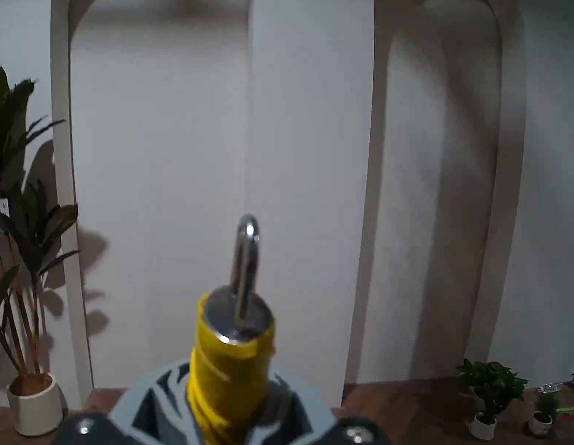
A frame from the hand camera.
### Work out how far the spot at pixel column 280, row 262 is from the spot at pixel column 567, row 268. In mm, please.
1534 mm

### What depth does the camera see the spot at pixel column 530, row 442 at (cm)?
149 cm

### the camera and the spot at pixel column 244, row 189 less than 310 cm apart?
yes

